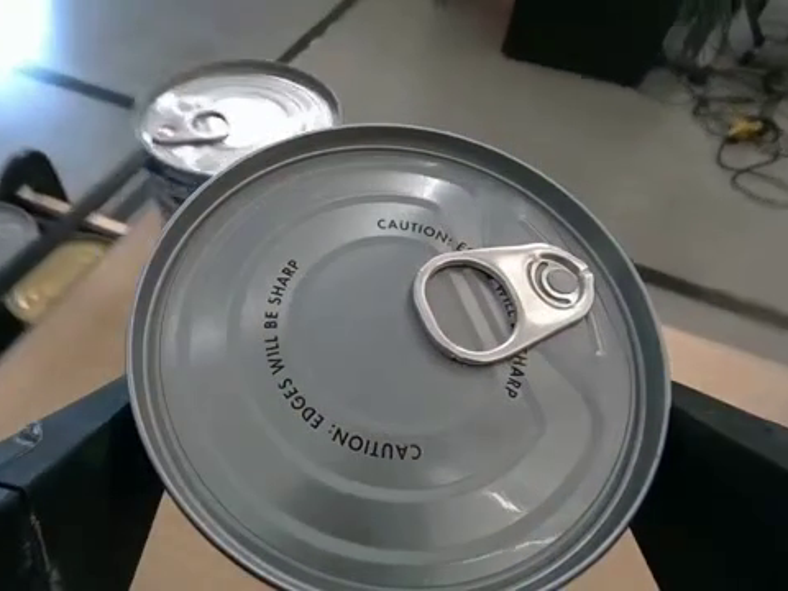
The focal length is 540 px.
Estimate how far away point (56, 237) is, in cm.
43.3
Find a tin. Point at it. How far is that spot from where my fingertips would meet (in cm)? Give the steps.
Where the fingertips would meet: at (394, 385), depth ≈ 10.9 cm
Tin: at (393, 355), depth ≈ 8.5 cm
Forward = object depth - fingertip depth = 8.5 - 10.9 = -2.4 cm
Right of the fingertips ≈ -0.3 cm
Down from the fingertips ≈ -0.9 cm
Total distance = sqrt(forward^2 + right^2 + down^2) = sqrt((-2.4)^2 + (-0.3)^2 + (-0.9)^2) = 2.6 cm
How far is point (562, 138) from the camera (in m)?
2.034
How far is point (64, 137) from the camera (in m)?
1.934
